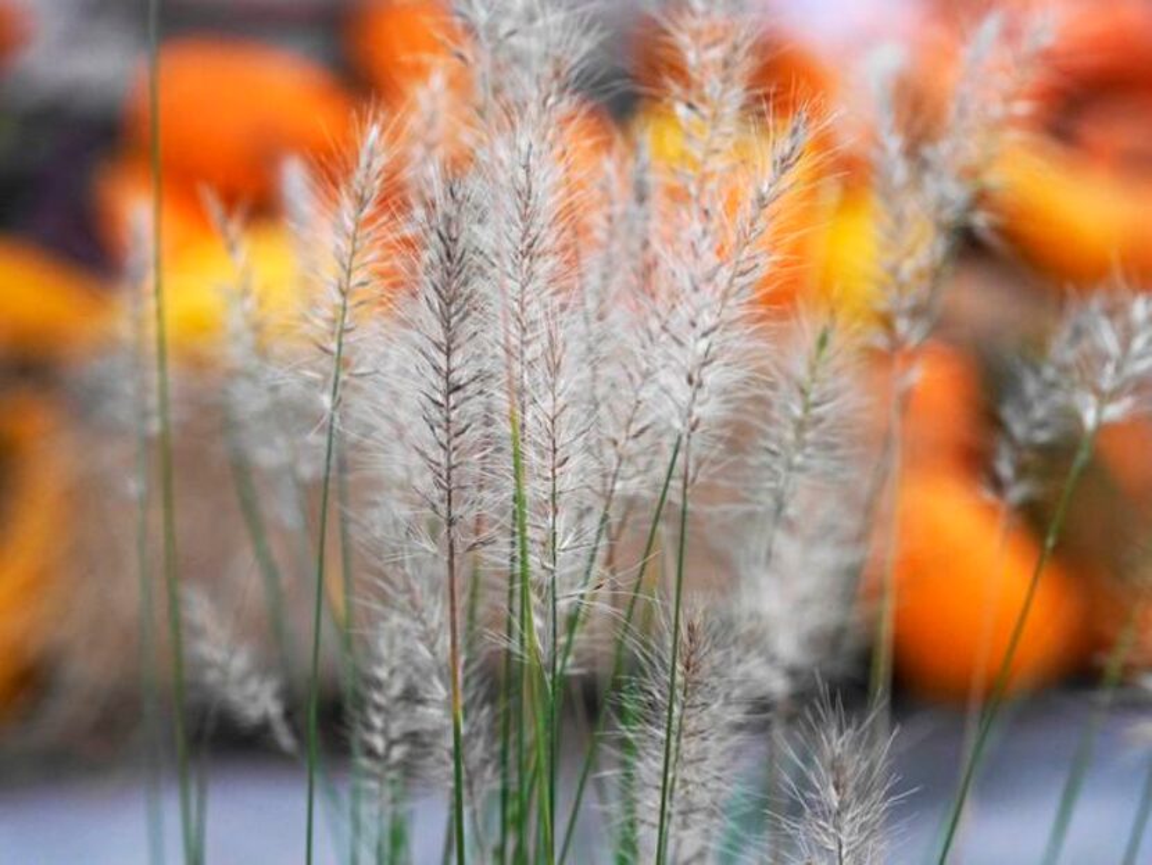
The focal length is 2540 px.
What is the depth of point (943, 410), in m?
2.41
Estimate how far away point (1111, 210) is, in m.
2.64
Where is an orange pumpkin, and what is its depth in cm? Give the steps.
Position in the image: (975, 594)
Edge pixels: (908, 475), (1027, 686)
Size in pixels = √((1027 - 908)² + (686 - 475)²) = 242 px
True size ≈ 22.5 cm
Depth = focal length × true size / size in pixels = 2540 × 22.5 / 242 = 236.2 cm
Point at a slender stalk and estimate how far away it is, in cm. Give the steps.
Position in the image: (890, 558)
Edge pixels: (882, 736), (898, 350)
Size in pixels = √((898 - 882)² + (736 - 350)²) = 386 px
True size ≈ 22.5 cm
Depth = focal length × true size / size in pixels = 2540 × 22.5 / 386 = 148.1 cm
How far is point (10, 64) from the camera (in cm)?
303.8
